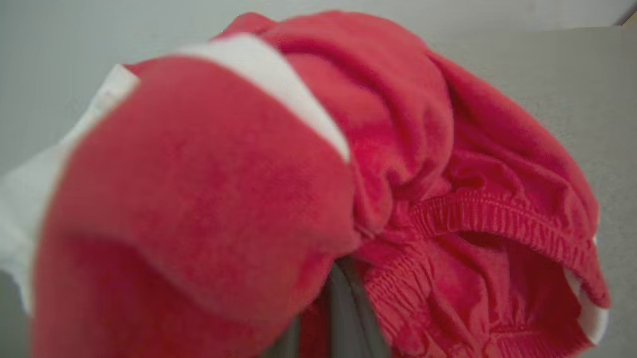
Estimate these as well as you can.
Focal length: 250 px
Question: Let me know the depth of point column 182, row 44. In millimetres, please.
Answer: It's roughly 374 millimetres from the lens.

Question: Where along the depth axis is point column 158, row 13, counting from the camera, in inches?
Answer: Roughly 13.0 inches.

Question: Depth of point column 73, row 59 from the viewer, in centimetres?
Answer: 34.5 centimetres from the camera.

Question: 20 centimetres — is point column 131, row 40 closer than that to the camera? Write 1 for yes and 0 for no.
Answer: 0

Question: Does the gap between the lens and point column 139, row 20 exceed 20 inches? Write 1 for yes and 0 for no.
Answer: 0

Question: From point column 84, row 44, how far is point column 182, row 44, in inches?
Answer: Somewhere around 5.3 inches.

